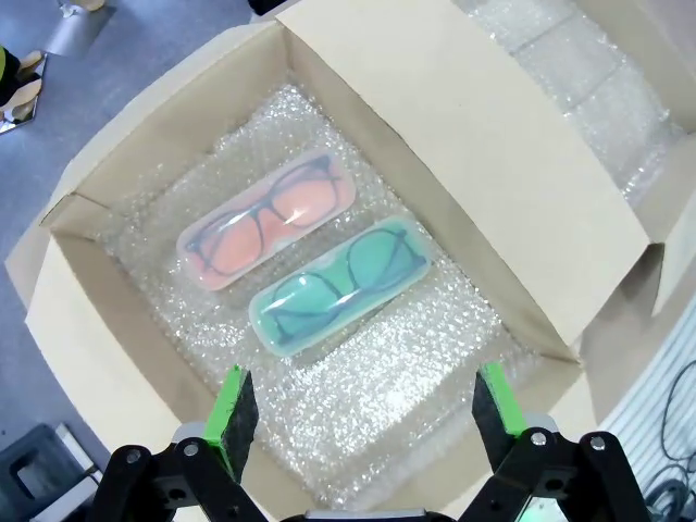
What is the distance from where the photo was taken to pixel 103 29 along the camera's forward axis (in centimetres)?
118.5

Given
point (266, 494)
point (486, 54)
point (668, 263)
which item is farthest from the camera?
point (668, 263)

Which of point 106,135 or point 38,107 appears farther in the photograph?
point 38,107

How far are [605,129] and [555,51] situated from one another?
110 millimetres

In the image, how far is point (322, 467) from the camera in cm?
32.0

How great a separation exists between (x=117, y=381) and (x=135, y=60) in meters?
1.444

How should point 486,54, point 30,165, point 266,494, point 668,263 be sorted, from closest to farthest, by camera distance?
point 486,54, point 266,494, point 668,263, point 30,165

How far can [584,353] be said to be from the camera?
1.204ft

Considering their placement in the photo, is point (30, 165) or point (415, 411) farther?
point (30, 165)

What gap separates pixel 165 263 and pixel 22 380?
133.0 cm

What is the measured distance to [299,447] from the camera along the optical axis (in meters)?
0.321

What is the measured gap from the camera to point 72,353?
10.26 inches

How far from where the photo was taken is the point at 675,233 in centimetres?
27.9

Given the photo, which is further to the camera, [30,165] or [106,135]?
[30,165]

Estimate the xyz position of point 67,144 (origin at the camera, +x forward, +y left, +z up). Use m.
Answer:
(1.131, 1.018, 0.447)

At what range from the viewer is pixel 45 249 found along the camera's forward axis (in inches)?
13.27

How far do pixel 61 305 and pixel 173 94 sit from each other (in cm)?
18.5

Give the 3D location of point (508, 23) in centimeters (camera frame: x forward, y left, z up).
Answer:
(35.9, -18.2, 27.5)

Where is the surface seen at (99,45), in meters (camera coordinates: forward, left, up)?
(1.175, 0.994, 0.889)

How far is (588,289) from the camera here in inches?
8.82

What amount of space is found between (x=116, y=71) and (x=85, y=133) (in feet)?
0.883

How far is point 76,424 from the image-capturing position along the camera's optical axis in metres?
1.058

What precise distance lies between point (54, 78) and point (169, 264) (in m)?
1.521
